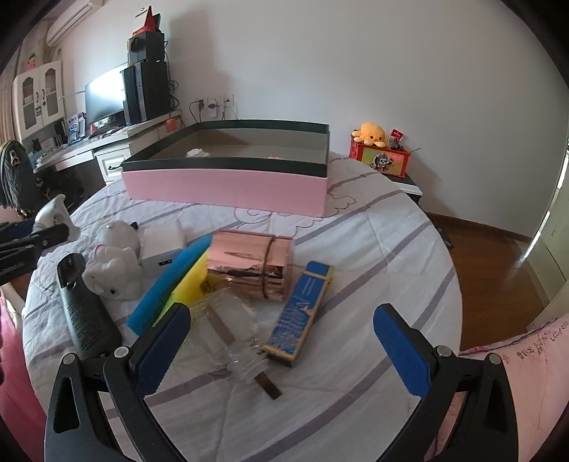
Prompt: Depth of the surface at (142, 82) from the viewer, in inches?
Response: 29.3 in.

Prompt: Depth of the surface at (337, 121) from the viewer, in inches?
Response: 44.8 in.

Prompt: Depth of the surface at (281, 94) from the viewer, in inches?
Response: 42.0 in.

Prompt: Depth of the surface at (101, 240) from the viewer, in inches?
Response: 5.3 in.

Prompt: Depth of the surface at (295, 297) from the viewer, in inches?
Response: 5.4 in.

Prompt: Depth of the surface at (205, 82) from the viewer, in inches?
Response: 40.4 in.

